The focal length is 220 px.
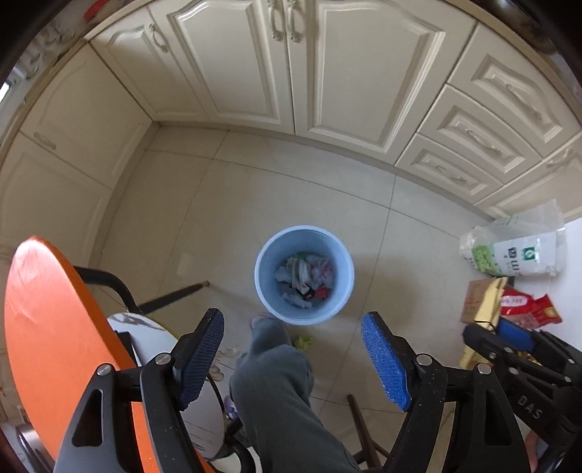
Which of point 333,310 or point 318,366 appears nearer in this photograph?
point 333,310

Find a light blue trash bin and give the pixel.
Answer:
(342,277)

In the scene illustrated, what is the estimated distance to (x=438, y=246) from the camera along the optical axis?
2.510ft

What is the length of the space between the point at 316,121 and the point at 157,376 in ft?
2.545

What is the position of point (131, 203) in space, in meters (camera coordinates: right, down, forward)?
(-0.748, -0.236, 0.861)

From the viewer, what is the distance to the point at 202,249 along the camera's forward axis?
0.810 metres

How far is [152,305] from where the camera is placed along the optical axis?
1.563 feet

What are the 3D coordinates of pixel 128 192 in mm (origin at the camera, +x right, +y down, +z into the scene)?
(-788, -300, 872)

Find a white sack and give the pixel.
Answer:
[517,247]

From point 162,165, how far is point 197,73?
504mm

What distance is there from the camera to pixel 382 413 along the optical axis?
679 mm

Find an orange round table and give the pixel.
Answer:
(47, 328)

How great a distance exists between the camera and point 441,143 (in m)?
0.509

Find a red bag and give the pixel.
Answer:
(527,306)

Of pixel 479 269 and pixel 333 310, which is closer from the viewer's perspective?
pixel 333 310

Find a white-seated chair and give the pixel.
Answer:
(146,328)

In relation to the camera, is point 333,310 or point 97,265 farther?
point 97,265

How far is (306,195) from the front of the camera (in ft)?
2.692

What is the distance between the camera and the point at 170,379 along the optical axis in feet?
0.214

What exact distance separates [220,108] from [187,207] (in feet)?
1.349

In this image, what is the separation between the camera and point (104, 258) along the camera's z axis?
82.5cm

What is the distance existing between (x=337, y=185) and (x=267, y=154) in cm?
30.5
